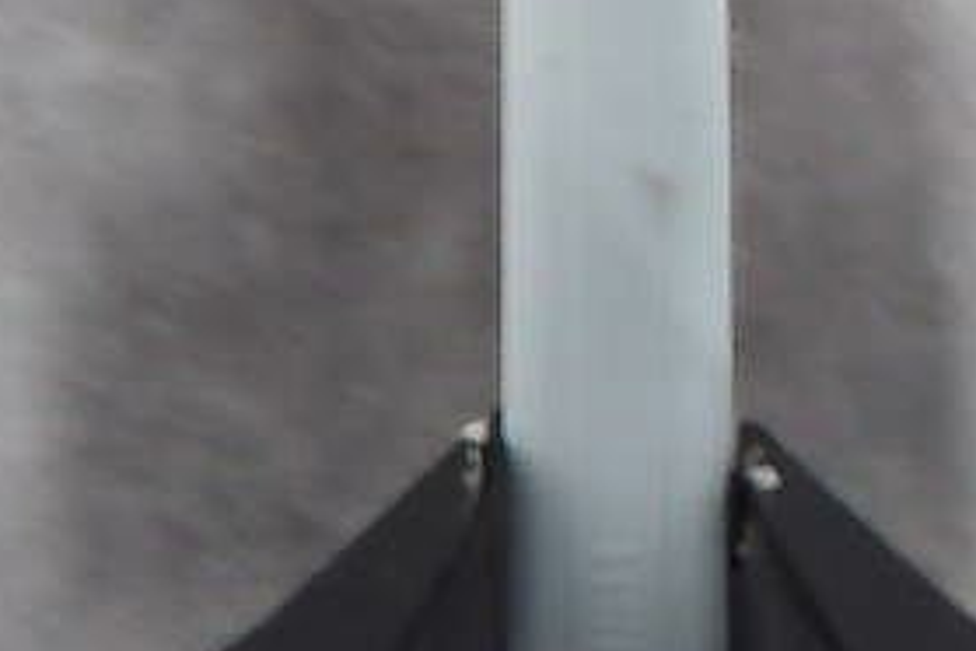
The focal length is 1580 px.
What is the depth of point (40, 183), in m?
0.160
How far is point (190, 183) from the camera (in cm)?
16.2
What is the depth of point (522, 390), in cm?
11.9
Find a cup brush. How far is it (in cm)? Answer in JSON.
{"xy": [617, 197], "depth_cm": 11.8}
